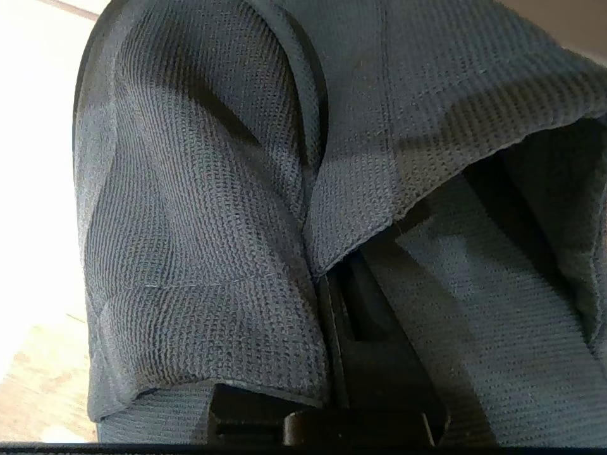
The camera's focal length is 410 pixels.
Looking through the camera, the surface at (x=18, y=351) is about 374 mm away.
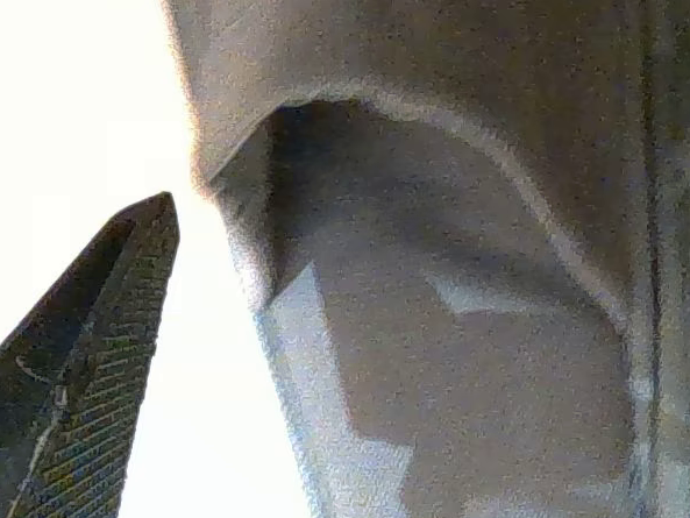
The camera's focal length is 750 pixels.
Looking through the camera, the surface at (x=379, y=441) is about 170 mm away.
